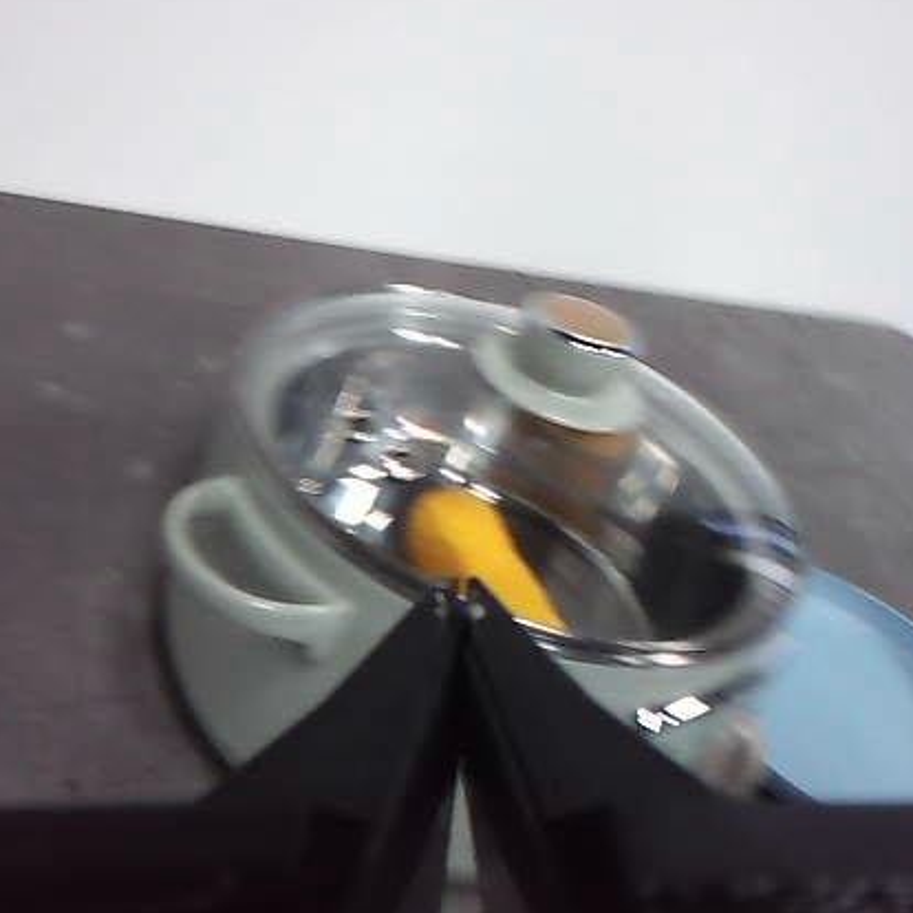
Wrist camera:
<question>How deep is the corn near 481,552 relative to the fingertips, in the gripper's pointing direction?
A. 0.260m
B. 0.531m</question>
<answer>A</answer>
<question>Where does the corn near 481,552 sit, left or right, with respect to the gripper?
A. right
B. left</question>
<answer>A</answer>
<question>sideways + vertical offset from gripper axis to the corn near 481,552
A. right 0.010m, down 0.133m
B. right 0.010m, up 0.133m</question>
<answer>A</answer>
